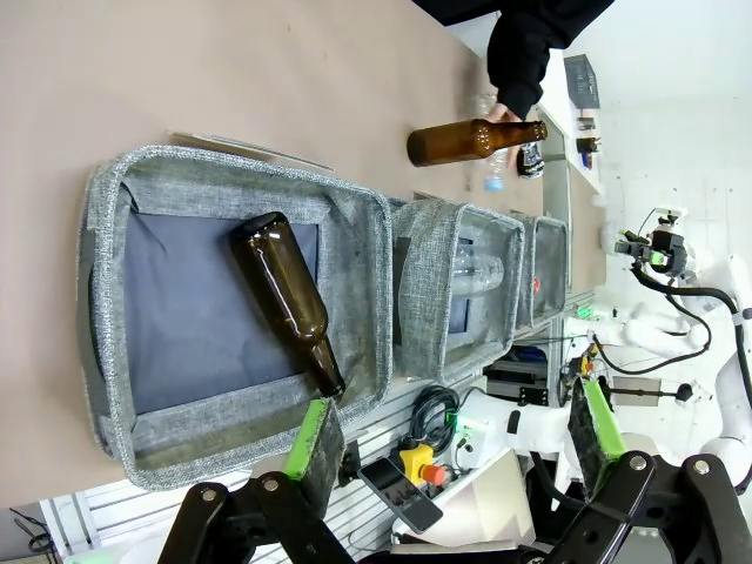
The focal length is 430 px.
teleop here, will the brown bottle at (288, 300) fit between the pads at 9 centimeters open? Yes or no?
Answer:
Yes
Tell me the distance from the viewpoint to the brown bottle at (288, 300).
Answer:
I'd say 0.373 meters.
